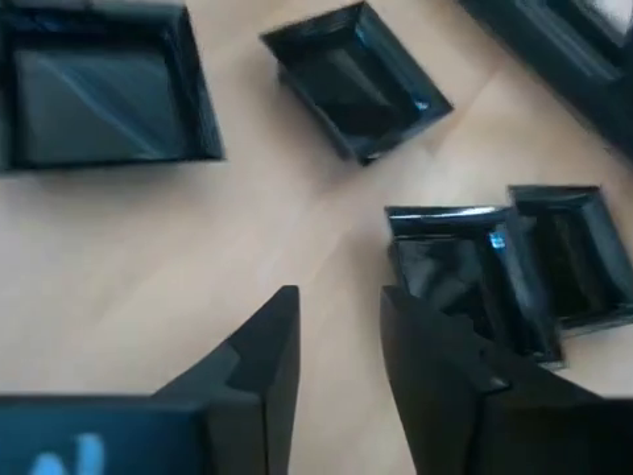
The estimated depth of the spot at pixel 50,156 from the camera is 0.107m.
The camera sees the spot at pixel 598,341 at a depth of 0.184m.
Weighing the spot at pixel 326,56 against the spot at pixel 77,268 for camera distance, the nearer is the spot at pixel 77,268.
Out of the spot at pixel 400,445 and the spot at pixel 480,305, closest to the camera is the spot at pixel 400,445.
The direct distance between the spot at pixel 480,305 and the spot at pixel 50,156 works out to 0.141m.
The distance from the camera to the spot at pixel 52,44 is 0.115m.
Taking depth into account, the spot at pixel 52,44 and the spot at pixel 326,56 are 0.090m apart.
